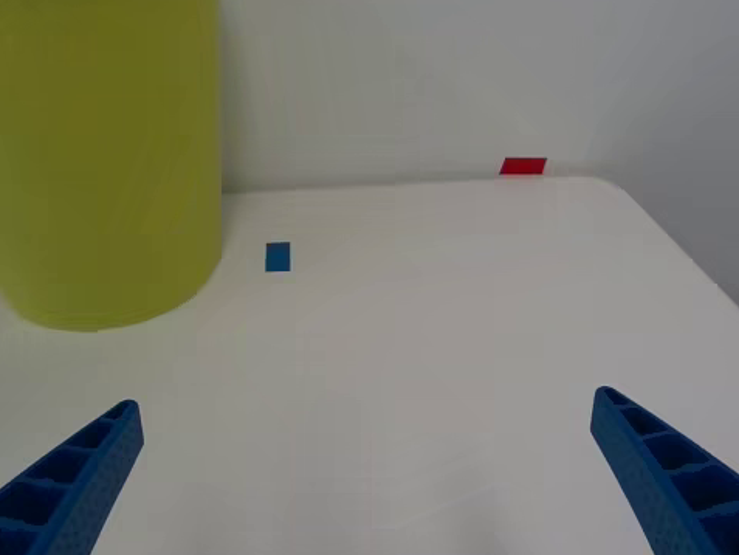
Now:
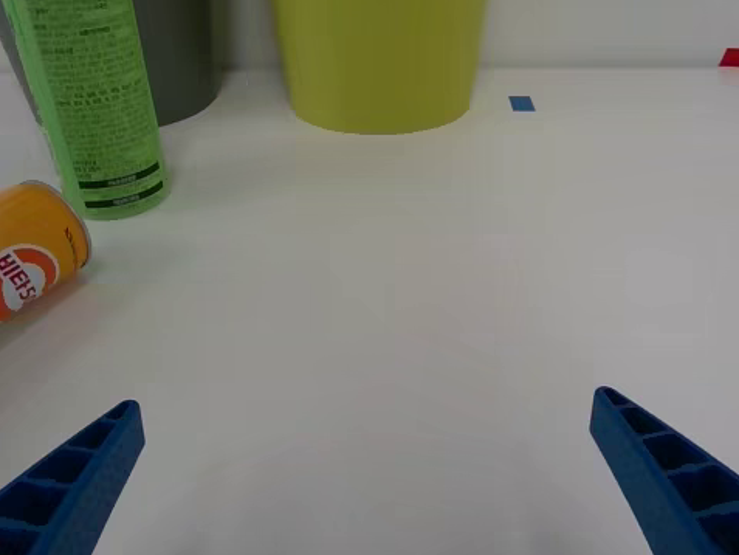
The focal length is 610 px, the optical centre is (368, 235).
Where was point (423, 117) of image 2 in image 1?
[149, 305]
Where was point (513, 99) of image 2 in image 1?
[270, 248]
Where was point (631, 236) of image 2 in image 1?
[345, 508]
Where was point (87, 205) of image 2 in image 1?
out of view
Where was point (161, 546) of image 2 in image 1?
out of view
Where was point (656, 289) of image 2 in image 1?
out of view
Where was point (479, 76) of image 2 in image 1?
[242, 207]
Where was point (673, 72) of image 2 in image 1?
[451, 188]
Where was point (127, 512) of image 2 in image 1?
out of view
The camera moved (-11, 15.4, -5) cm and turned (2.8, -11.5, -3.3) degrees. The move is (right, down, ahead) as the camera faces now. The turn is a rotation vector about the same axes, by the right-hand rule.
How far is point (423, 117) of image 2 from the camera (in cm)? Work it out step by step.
In image 1: (149, 305)
Lens distortion: small
Without the rotation = (149, 305) rotated by (-2.8, 11.5, 3.3) degrees = (274, 322)
Shift in y = 322 − 117 = 205 px
Pixels from centre = 322 − 235 = 87 px
Depth = (focal length × move down − pixels from centre × move ahead) / shift = (610 × 15.4 − 87 × (-5)) / 205 = (9394 − (-435)) / 205 = 9829 / 205 = 47.9 cm
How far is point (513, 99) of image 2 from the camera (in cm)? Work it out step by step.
In image 1: (270, 248)
Lens distortion: small
Without the rotation = (270, 248) rotated by (-2.8, 11.5, 3.3) degrees = (392, 276)
Shift in y = 276 − 99 = 177 px
Pixels from centre = 276 − 235 = 41 px
Depth = (focal length × move down − pixels from centre × move ahead) / shift = (610 × 15.4 − 41 × (-5)) / 177 = (9394 − (-205)) / 177 = 9599 / 177 = 54.2 cm
